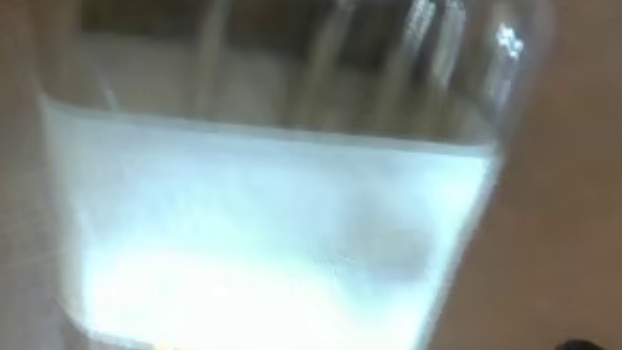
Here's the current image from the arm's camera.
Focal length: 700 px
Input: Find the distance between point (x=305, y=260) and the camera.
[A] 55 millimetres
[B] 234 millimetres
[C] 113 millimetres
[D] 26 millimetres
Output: [C]
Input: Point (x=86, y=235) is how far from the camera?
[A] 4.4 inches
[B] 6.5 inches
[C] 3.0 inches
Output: [A]
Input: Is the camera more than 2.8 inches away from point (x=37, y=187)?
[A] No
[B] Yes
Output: [B]
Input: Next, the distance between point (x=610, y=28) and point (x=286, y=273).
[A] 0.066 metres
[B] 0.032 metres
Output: [A]
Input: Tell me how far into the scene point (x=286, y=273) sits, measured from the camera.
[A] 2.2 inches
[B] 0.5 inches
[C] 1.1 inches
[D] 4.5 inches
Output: [D]
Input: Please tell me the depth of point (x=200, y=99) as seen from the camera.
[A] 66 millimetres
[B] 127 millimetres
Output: [B]
